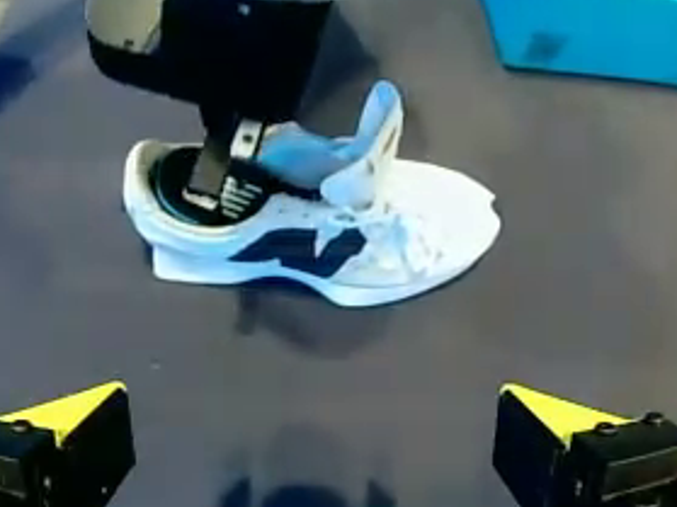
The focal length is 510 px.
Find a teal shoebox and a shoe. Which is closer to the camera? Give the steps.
Teal shoebox: pixel (661, 25), depth ≈ 44.1 cm
Shoe: pixel (391, 229), depth ≈ 36.5 cm
Compare the depths: 36.5 < 44.1
Closer to the camera: shoe
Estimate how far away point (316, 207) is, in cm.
34.1
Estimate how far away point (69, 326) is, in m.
0.393
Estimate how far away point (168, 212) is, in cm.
34.8
